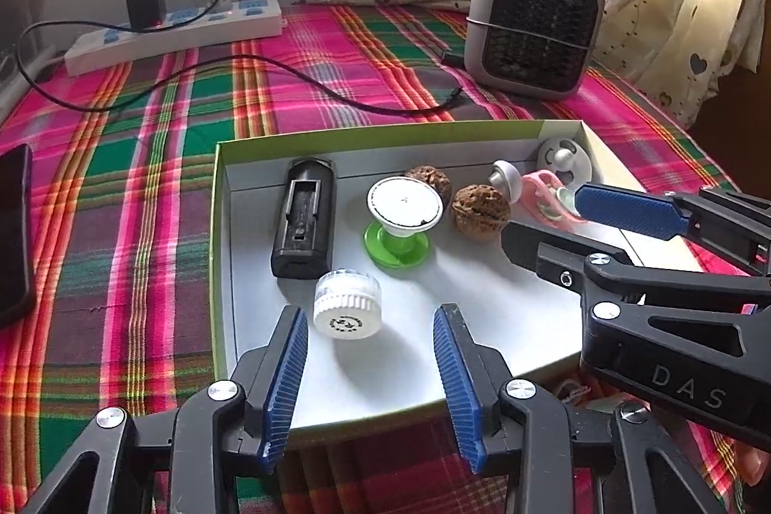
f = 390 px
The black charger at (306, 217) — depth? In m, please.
It's roughly 0.178 m from the lens.
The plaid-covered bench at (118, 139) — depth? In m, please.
It's roughly 0.243 m from the lens.
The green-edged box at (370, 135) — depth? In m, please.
It's roughly 0.210 m from the lens.
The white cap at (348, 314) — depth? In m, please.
It's roughly 0.144 m from the lens.
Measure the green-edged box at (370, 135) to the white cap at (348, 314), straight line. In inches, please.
About 4.1 in.
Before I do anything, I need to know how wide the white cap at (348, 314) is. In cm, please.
My estimate is 2.6 cm.
